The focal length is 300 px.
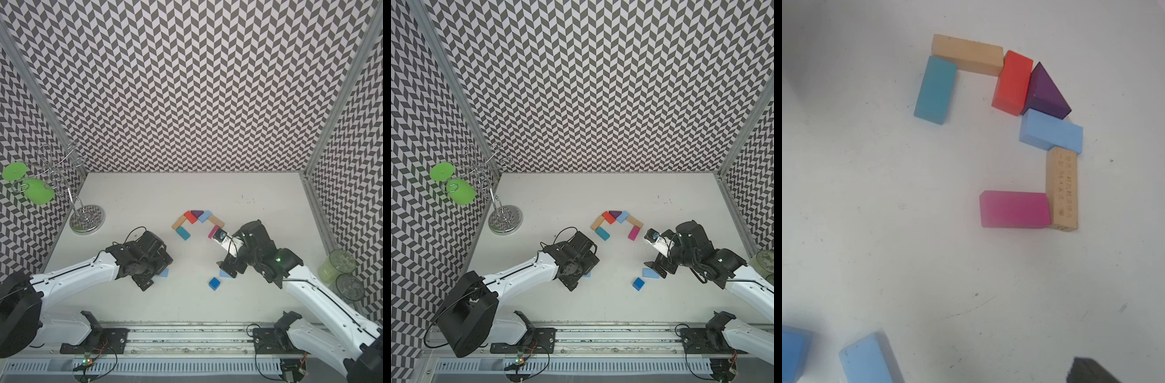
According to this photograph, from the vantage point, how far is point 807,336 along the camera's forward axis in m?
0.178

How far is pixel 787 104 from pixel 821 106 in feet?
0.096

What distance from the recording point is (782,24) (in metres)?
0.248

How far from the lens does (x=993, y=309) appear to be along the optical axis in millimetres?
254

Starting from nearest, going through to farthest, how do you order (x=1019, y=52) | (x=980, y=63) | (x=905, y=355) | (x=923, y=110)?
(x=905, y=355) → (x=923, y=110) → (x=980, y=63) → (x=1019, y=52)

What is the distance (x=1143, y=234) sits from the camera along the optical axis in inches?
13.56

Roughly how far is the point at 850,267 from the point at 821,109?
13.4cm

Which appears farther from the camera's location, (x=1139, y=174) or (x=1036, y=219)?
(x=1139, y=174)

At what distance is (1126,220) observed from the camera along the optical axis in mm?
343

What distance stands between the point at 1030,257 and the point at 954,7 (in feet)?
0.855

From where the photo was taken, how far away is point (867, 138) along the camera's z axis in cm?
25.2

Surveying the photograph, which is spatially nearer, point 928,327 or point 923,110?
point 928,327

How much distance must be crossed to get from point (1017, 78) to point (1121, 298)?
0.209 meters

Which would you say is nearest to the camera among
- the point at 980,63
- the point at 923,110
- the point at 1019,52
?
the point at 923,110

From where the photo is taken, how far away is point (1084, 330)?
0.282 metres

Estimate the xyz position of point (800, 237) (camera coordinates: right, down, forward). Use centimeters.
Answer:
(-13.3, 3.4, 20.5)

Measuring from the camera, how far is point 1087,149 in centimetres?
35.7

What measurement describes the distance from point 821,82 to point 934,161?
126 millimetres

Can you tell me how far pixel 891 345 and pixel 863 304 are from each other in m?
0.035

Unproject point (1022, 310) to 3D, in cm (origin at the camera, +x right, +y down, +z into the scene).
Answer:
(3.7, 9.2, 26.5)

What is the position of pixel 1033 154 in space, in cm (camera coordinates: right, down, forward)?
(5.3, -3.3, 32.1)

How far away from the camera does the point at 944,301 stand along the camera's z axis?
0.783 ft

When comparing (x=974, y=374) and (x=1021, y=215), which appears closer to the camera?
(x=974, y=374)
